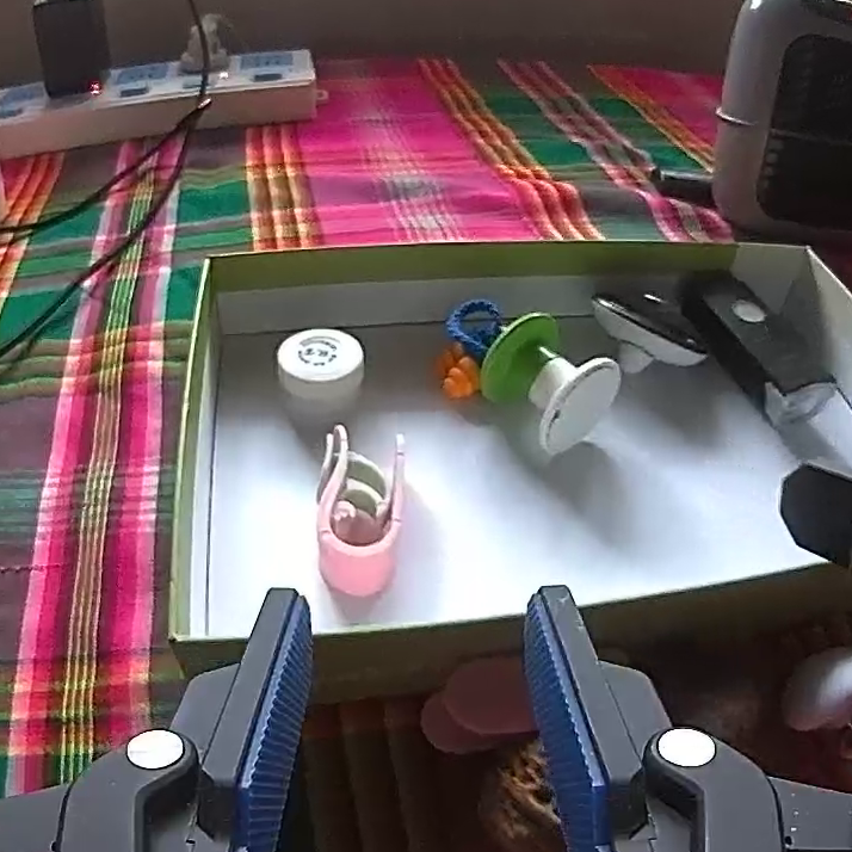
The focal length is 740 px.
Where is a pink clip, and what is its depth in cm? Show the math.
Position in the image: (359, 506)
Opposite edges: (317, 509), (401, 513)
Apparent size = sqrt((401 - 317)**2 + (513 - 509)**2) = 84 px
Real size ~ 2.2 cm
Depth = focal length * real size / apparent size = 740 * 2.2 / 84 = 19.4 cm
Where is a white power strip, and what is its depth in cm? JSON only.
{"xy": [267, 86], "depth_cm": 39.3}
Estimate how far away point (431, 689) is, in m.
0.17
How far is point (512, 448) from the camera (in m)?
0.23
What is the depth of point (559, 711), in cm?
8.9
